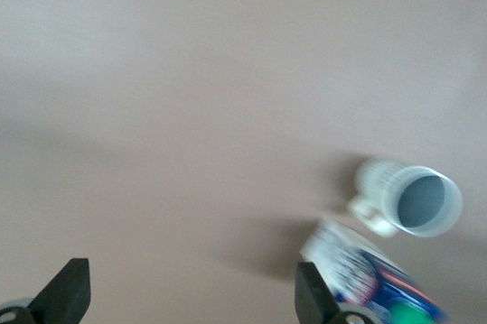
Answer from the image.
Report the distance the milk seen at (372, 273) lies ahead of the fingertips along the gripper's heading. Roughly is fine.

Around 231 mm to go.

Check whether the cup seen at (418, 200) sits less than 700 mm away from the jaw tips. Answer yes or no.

Yes

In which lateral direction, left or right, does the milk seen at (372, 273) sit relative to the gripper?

right

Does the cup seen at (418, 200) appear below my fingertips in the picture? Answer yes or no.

No.

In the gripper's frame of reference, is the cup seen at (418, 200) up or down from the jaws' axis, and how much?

You'd move 42 mm down.

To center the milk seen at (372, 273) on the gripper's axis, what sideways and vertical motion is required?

Go 192 mm right and 103 mm down.

